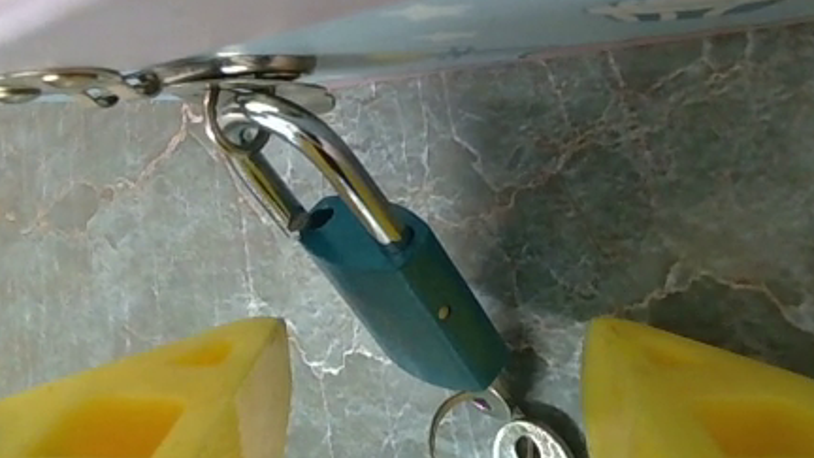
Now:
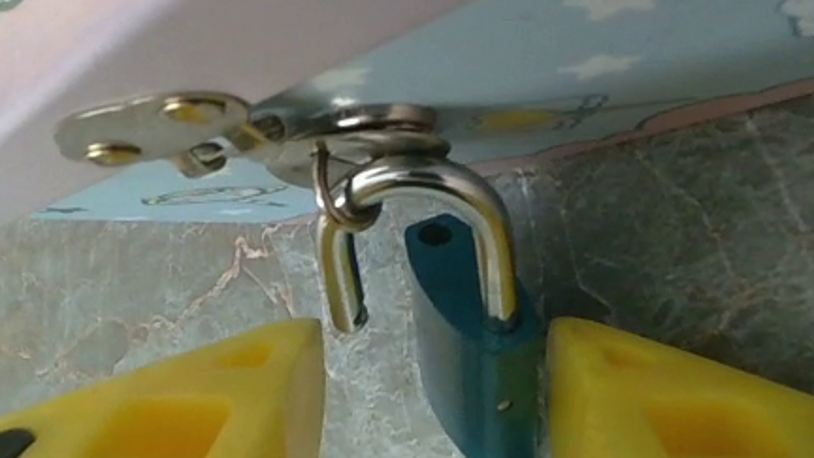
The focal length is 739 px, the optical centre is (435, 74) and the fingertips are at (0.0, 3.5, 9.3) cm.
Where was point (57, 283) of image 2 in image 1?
[32, 152]
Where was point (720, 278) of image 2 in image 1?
[560, 127]
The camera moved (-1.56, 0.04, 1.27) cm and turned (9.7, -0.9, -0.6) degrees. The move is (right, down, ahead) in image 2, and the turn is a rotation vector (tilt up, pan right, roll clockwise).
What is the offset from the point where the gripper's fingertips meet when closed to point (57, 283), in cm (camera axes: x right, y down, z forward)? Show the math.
Match in image 1: (32, 152)
Lens distortion: small
Corrected for the turn = (32, 152) rotated by (-9.7, 0.9, 0.6) degrees = (33, 276)
Parallax in x = 33 − 57 = -24 px
Pixels from centre = 33 − 435 = -402 px
Depth = (focal length × move right − pixels from centre × move ahead) / parallax = (739 × (-1.56) − (-402) × 1.27) / (-24) = (-1152.84 − (-510.54)) / (-24) = -642.3 / (-24) = 26.8 cm
Right of the camera = (x − centre x) × depth / focal length = (57 − 435) × 26.8 / 739 = -13.7 cm
Down from the camera = (y − centre y) × depth / focal length = (283 − 74) × 26.8 / 739 = 7.6 cm
From the fingertips = (right, down, depth) − fingertips = (-13.7, 7.6, 26.8) − (0.0, 3.5, 9.3) = (-13.7, 4.1, 17.5) cm
Would the fingertips close on that exact spot? no
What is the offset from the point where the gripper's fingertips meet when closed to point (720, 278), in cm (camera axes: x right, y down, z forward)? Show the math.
Match in image 1: (560, 127)
Lens distortion: small
Corrected for the turn = (560, 127) rotated by (-9.7, 0.9, 0.6) degrees = (574, 257)
Parallax in x = 574 − 720 = -146 px
Pixels from centre = 574 − 435 = 139 px
Depth = (focal length × move right − pixels from centre × move ahead) / parallax = (739 × (-1.56) − 139 × 1.27) / (-146) = (-1152.84 − 176.53) / (-146) = -1329.37 / (-146) = 9.1 cm
Right of the camera = (x − centre x) × depth / focal length = (720 − 435) × 9.1 / 739 = 3.5 cm
Down from the camera = (y − centre y) × depth / focal length = (278 − 74) × 9.1 / 739 = 2.5 cm
From the fingertips = (right, down, depth) − fingertips = (3.5, 2.5, 9.1) − (0.0, 3.5, 9.3) = (3.5, -1.0, -0.2) cm
Would the fingertips close on that exact spot? maybe
